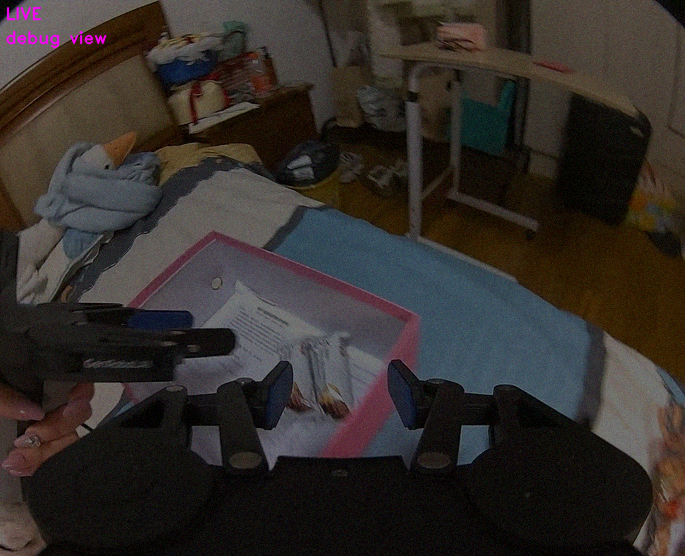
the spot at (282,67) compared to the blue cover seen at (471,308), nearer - The blue cover seen at (471,308)
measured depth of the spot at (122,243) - 616 mm
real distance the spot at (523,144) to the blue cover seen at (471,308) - 1289 mm
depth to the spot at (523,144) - 1177 mm
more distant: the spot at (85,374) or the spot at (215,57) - The spot at (215,57)
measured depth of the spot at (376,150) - 1489 mm
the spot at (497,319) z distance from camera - 354 mm
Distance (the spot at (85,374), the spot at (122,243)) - 649 mm
